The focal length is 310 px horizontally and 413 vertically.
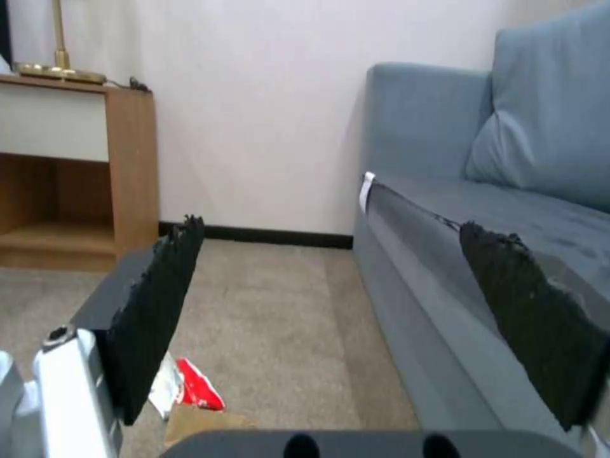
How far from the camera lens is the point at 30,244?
96.2 centimetres

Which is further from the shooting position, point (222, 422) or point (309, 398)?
point (309, 398)

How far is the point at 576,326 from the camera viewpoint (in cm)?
7.5

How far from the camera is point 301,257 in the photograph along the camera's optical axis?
4.063 feet

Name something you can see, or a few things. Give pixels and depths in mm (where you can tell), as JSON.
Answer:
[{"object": "red-and-white wrapper", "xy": [193, 388], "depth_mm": 587}, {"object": "tan paper scrap", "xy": [203, 424]}]

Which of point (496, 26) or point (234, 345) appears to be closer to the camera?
point (234, 345)

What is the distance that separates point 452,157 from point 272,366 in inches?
33.34

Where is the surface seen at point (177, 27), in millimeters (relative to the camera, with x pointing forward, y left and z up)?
(1163, 482, 578)

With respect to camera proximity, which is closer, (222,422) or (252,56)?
(222,422)

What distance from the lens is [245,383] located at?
662 mm

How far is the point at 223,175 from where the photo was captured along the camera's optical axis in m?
1.27

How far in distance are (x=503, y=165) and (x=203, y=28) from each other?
1109 mm

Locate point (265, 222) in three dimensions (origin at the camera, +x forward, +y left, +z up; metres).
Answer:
(1.319, 0.166, 0.027)

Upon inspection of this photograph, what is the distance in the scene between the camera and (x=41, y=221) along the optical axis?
111.2cm

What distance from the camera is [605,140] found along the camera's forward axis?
719mm

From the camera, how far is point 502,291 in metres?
0.10

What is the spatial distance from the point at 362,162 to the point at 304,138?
0.25 metres

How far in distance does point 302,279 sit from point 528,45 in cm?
91.3
